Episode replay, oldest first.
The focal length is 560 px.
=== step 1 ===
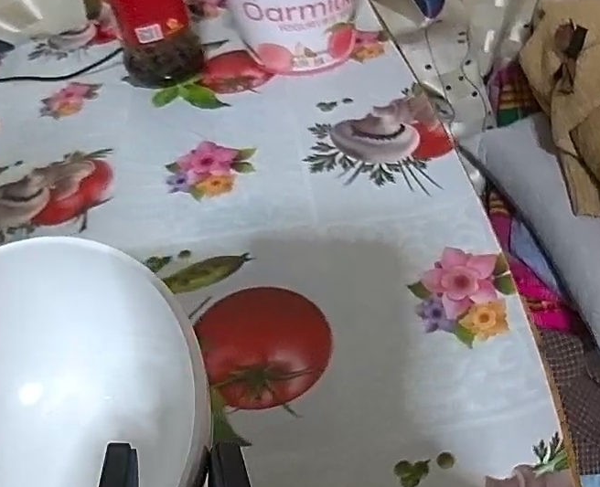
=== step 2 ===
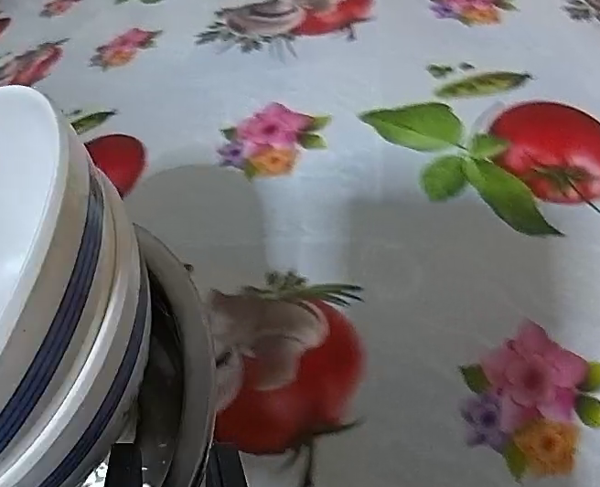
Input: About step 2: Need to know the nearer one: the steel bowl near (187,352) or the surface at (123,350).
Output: The surface at (123,350).
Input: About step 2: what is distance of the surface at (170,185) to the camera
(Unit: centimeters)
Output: About 28.3 centimeters.
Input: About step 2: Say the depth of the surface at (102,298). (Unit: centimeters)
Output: About 9.8 centimeters.
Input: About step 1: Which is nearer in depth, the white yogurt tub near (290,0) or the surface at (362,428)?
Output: The surface at (362,428).
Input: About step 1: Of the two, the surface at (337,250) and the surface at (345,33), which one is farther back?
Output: The surface at (345,33).
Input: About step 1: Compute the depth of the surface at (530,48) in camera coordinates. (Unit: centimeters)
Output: About 53.6 centimeters.
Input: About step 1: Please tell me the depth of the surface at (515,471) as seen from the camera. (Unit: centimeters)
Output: About 20.8 centimeters.
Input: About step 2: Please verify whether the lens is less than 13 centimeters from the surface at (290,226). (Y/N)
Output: N.
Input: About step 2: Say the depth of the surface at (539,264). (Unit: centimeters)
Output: About 21.2 centimeters.
